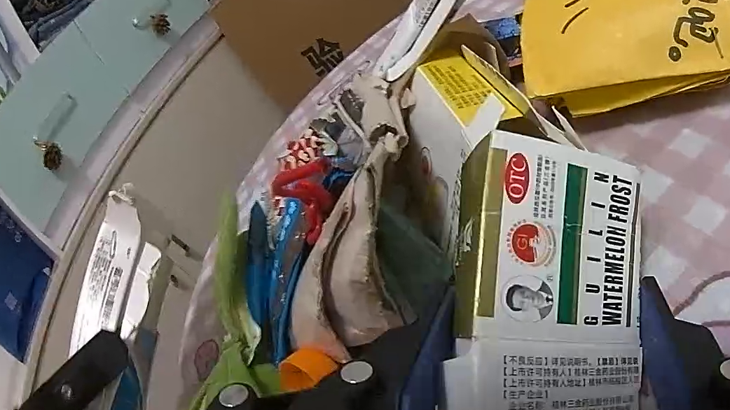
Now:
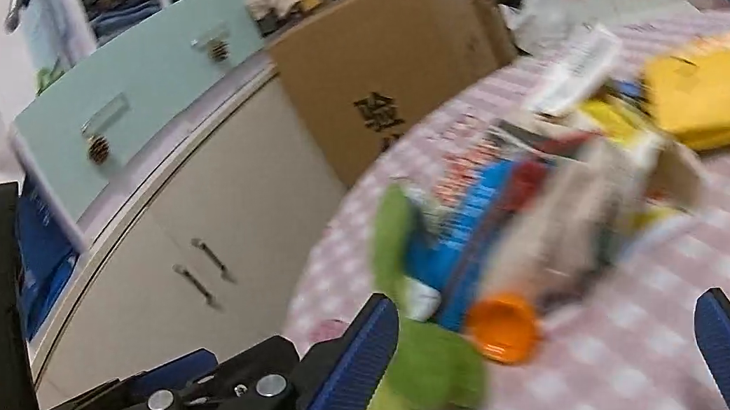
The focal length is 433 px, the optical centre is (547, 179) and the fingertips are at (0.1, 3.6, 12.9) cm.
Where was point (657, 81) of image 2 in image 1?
[530, 19]
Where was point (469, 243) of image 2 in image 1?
[278, 275]
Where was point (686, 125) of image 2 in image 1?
[566, 84]
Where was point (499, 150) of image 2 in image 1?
[321, 140]
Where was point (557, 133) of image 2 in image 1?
[381, 111]
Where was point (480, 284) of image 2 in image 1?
[287, 332]
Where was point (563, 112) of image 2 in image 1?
[396, 75]
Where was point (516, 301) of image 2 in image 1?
[309, 361]
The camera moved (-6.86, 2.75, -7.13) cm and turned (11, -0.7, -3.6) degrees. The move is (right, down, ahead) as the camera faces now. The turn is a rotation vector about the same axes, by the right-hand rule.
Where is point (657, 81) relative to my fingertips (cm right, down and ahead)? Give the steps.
In image 1: (530, 19)
Lens distortion: small
Corrected for the turn = (530, 19) rotated by (-11, 0.7, 3.6) degrees = (543, 108)
Parallax in x = 543 - 657 = -114 px
Pixels from centre = 543 - 547 = -4 px
Depth = (focal length * move right - pixels from centre * move ahead) / parallax = (433 * (-6.86) - (-4) * (-7.13)) / (-114) = (-2970.38 - 28.52) / (-114) = -2998.9 / (-114) = 26.3 cm
Right of the camera: about 7.0 cm
Down from the camera: about -6.2 cm
From the fingertips = (right, down, depth) - fingertips = (7.0, -6.2, 26.3) - (0.1, 3.6, 12.9) = (6.9, -9.8, 13.4) cm
Between the fingers? no
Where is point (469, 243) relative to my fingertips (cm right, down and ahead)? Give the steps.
In image 1: (278, 275)
Lens distortion: too large to triangulate
Depth by eye: about 20.7 cm
Right of the camera = (x - centre x) * depth / focal length = (469 - 547) * 20.7 / 433 = -3.7 cm
Down from the camera = (y - centre y) * depth / focal length = (243 - 179) * 20.7 / 433 = 3.1 cm
From the fingertips = (right, down, depth) - fingertips = (-3.7, 3.1, 20.7) - (0.1, 3.6, 12.9) = (-3.8, -0.5, 7.8) cm
Between the fingers? no
